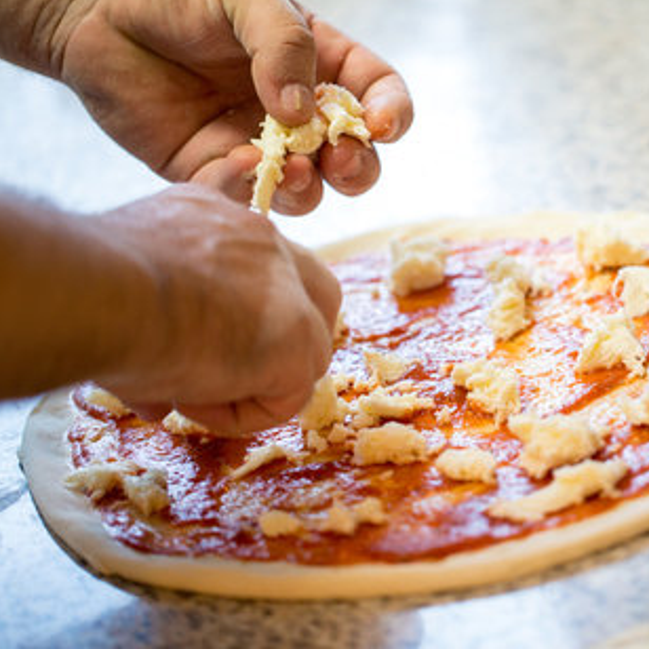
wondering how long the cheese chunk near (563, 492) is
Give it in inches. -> 1.9 inches.
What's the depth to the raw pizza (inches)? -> 25.7 inches.
